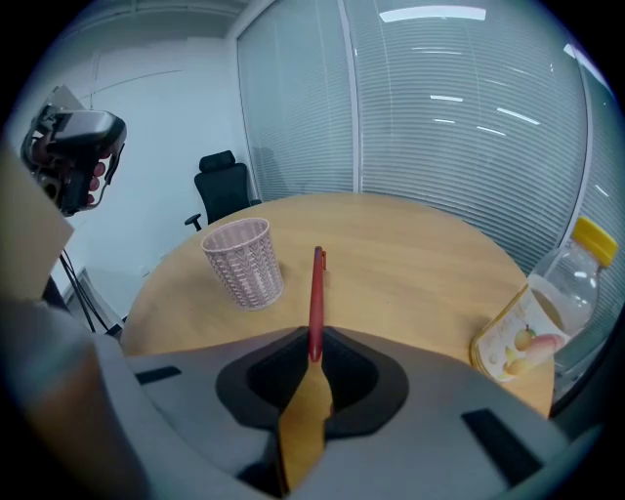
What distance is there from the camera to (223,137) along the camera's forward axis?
3.585ft

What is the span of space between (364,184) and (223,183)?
4.132 feet

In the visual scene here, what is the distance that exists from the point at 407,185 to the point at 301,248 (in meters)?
0.624

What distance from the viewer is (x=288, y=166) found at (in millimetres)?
994

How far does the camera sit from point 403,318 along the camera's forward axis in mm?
160

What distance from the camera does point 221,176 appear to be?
1162mm

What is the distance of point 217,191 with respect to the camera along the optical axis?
1.189m

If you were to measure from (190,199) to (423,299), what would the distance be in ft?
5.788

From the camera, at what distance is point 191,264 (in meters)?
0.297

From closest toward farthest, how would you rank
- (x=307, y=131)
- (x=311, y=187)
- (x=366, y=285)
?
(x=366, y=285) → (x=307, y=131) → (x=311, y=187)

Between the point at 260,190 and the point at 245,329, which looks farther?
the point at 260,190

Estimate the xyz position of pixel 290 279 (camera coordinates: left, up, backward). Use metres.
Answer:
(0.039, -0.042, -0.237)

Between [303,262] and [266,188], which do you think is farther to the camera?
[266,188]

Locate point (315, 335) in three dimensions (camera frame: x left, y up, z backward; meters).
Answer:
(-0.001, -0.066, -0.110)

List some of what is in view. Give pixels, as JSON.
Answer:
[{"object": "pen", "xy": [315, 303]}]

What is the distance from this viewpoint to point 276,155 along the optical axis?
1.006m

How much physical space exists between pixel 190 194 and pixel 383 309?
171.8 cm

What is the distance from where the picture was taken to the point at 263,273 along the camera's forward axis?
0.170 meters
